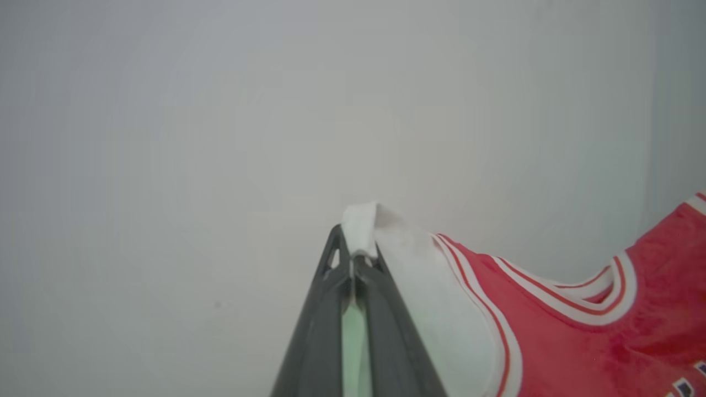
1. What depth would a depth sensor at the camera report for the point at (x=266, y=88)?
Approx. 0.382m
